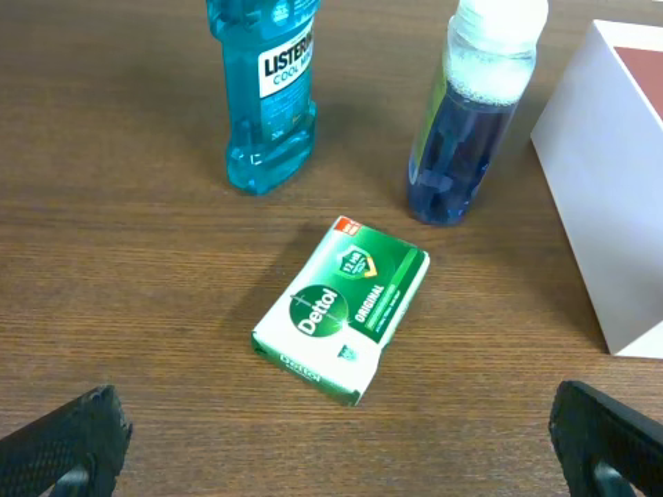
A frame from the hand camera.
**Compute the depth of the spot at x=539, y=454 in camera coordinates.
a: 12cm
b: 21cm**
b

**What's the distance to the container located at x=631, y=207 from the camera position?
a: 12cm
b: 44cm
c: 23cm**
c

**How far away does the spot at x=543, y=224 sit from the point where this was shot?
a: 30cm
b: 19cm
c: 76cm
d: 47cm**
a

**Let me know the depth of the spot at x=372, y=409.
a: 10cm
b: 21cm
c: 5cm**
b

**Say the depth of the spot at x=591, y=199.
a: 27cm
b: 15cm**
a

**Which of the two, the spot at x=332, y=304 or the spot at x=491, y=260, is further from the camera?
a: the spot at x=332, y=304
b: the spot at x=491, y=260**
b

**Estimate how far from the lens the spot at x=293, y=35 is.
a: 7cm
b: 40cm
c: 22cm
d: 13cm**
c

